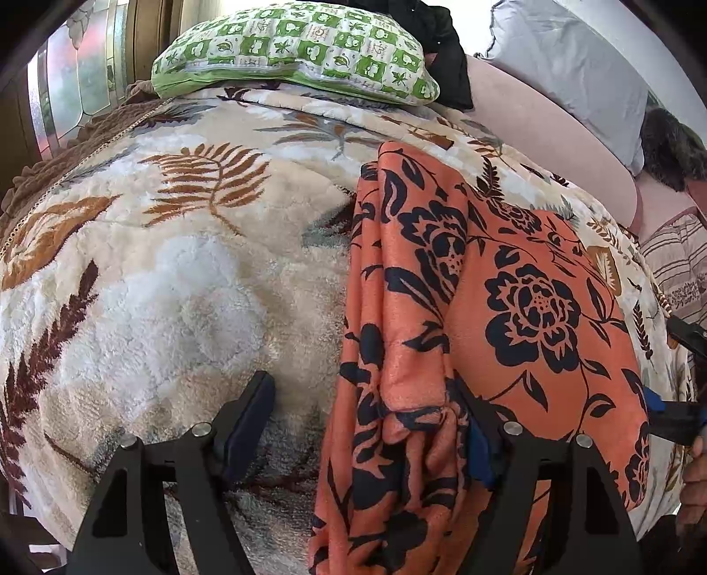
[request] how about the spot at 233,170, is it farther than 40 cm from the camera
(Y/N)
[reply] N
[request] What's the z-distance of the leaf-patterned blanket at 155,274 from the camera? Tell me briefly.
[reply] Close to 12.0 cm.
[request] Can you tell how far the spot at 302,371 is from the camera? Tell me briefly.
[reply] That's 12.0 cm.
